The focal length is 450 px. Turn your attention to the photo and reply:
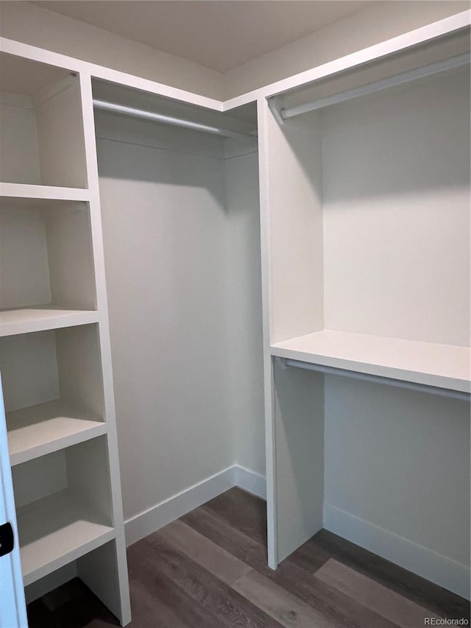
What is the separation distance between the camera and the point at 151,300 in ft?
7.48

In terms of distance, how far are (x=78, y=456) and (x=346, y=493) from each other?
1320mm

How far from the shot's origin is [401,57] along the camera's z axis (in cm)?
149

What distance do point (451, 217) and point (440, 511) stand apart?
4.07 feet

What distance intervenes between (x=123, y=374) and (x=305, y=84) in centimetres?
150

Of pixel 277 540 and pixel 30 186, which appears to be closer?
pixel 30 186

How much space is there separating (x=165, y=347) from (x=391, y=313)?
45.1 inches

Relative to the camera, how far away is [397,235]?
1.90m

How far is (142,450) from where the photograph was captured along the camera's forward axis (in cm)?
231

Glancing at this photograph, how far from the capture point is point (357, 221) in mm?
2031

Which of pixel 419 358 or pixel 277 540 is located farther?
pixel 277 540

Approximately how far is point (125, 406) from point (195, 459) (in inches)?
24.2

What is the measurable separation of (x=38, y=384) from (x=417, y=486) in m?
1.70

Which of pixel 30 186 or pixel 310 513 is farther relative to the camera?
pixel 310 513

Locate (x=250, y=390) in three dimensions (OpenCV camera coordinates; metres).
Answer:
(0.09, 0.45, 2.65)

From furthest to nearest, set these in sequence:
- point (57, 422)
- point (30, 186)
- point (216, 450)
point (216, 450) > point (57, 422) > point (30, 186)

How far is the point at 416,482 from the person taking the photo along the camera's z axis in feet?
6.53

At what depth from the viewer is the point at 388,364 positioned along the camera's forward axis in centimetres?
158

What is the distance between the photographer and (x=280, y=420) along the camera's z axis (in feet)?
6.62

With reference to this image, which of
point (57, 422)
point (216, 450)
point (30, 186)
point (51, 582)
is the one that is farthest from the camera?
point (216, 450)

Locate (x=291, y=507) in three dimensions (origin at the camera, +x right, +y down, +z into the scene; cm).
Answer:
(27, 92, 214)

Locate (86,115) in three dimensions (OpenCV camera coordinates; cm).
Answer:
(-51, -68, 153)

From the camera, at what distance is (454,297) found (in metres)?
1.77
